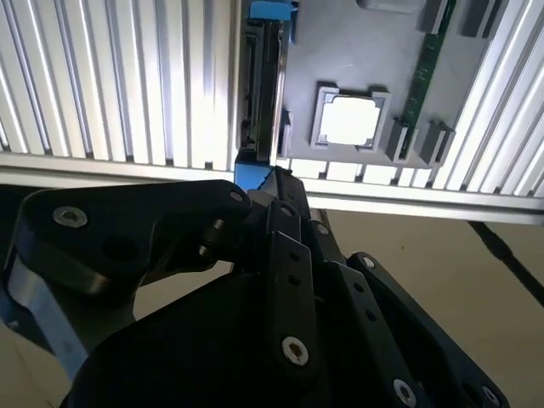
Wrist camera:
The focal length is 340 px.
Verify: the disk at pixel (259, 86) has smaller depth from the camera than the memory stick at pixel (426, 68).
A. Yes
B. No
A.
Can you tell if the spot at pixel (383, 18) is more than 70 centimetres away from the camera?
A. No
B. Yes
A.
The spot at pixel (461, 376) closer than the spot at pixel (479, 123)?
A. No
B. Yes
B.
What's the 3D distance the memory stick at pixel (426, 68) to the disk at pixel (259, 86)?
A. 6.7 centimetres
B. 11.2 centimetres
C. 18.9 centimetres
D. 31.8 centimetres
C.
